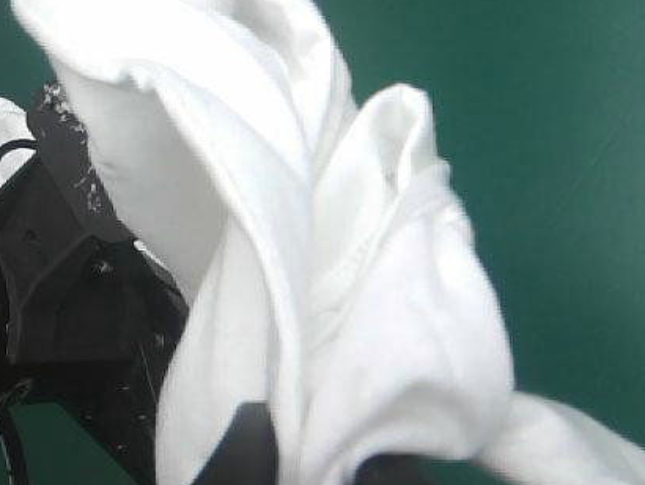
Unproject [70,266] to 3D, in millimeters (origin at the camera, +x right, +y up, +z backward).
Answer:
(-82, -8, -251)

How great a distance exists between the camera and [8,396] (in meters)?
0.267

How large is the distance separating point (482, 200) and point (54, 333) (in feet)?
0.619

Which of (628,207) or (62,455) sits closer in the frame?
(628,207)

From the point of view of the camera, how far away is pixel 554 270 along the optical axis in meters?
0.324

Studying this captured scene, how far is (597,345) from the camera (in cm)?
31.1

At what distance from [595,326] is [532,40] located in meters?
0.129

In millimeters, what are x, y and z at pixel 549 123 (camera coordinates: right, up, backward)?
(97, 51, -338)

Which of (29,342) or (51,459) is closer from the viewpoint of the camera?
(29,342)

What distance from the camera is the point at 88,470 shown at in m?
0.422

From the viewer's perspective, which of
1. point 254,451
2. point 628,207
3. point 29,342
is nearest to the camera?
point 254,451

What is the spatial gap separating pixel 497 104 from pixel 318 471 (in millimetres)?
280

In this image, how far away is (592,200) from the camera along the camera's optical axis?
12.69 inches

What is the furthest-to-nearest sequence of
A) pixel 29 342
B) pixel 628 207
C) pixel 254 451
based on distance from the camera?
pixel 628 207, pixel 29 342, pixel 254 451

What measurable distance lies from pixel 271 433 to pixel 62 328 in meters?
0.177

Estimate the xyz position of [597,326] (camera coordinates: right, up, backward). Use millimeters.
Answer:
(109, -33, -312)

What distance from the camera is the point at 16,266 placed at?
25.6 cm

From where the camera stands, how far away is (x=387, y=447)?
10.1 centimetres

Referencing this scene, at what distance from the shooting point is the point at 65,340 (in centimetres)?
26.0

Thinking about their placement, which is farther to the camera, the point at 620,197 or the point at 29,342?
the point at 620,197

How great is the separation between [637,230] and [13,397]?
0.796 feet

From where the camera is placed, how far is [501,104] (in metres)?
0.350

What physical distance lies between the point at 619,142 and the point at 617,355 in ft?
0.283
